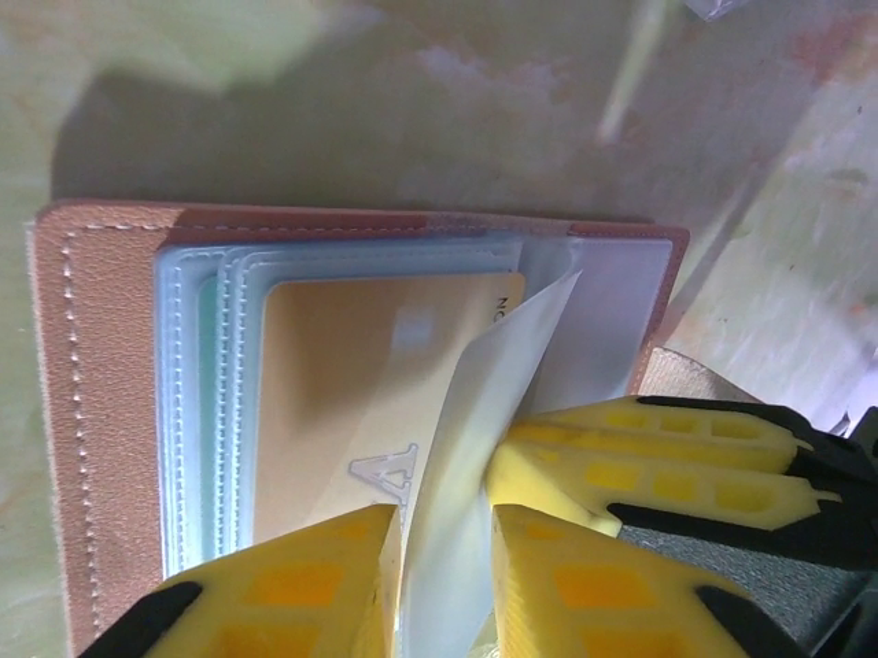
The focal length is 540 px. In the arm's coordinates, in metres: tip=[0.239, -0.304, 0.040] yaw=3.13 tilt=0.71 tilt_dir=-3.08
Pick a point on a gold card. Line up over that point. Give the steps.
Gold card: pixel (343, 398)
Where the gripper would land: (392, 451)
Offset right in the picture: about -0.010 m
Offset up in the picture: about 0.017 m
Picture right, in the arm's axes = (cos(yaw), sin(yaw)) = (cos(3.13), sin(3.13)) = (-1.000, 0.012)
Picture up, in the arm's axes = (-sin(yaw), cos(yaw)) = (-0.012, -1.000)
Move = offset right * picture right + offset up * picture up = -0.010 * (-1.000, 0.012) + 0.017 * (-0.012, -1.000) = (0.010, -0.017) m
Target = tip + move = (0.239, -0.304) + (0.010, -0.017) = (0.249, -0.321) m
Length of the move = sqrt(0.010^2 + (-0.017)^2) = 0.01972 m
Lined up before moving (within 0.02 m)? 0.01972 < 0.02, so yes
